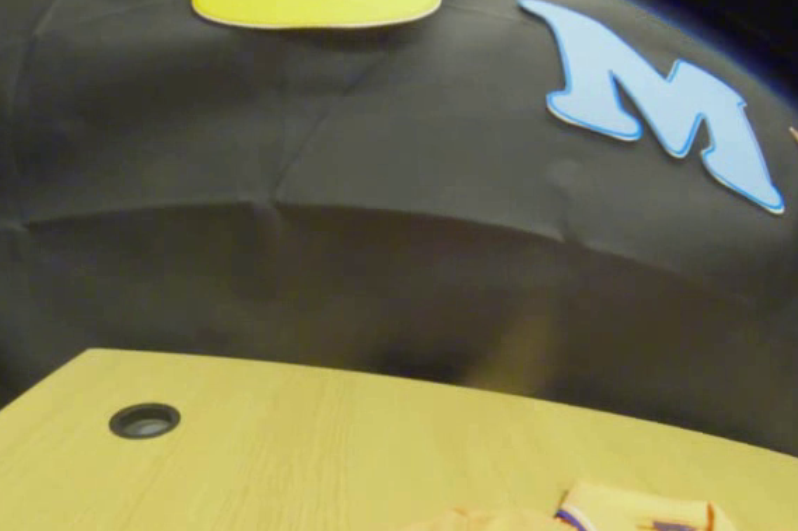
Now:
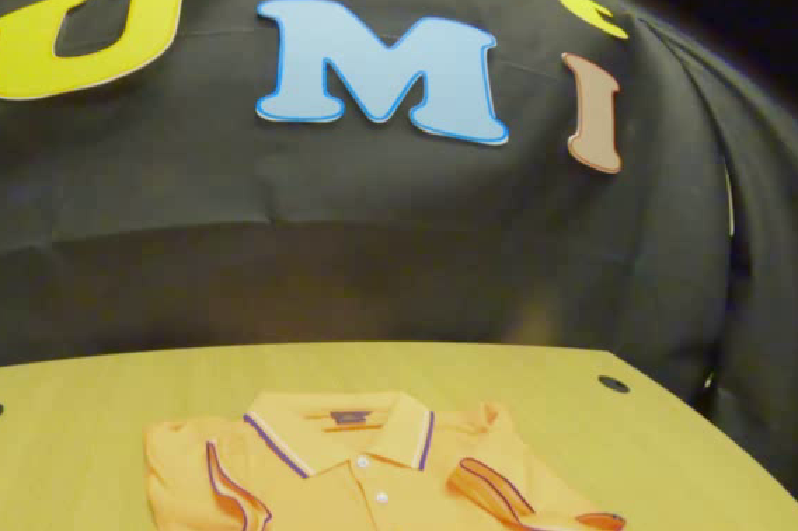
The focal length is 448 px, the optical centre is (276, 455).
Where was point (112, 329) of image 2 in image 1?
[337, 337]
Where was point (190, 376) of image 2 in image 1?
[465, 427]
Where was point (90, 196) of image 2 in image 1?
[339, 155]
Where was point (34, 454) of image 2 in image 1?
[238, 519]
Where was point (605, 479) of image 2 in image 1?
out of view
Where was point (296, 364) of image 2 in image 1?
[588, 437]
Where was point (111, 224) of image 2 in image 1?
[364, 197]
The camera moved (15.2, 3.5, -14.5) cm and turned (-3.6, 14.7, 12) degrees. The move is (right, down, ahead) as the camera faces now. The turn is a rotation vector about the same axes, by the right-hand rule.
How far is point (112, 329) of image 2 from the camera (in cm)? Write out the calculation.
Same point in image 1: (337, 337)
Lens distortion: too large to triangulate
Depth ≈ 60.3 cm
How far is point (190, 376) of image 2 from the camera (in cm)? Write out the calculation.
Same point in image 1: (465, 427)
Lens distortion: too large to triangulate
Depth ≈ 50.8 cm
